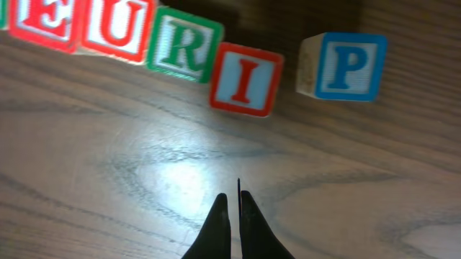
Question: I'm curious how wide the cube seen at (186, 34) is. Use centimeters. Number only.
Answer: 2.9

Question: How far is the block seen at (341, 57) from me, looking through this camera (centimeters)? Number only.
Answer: 10.5

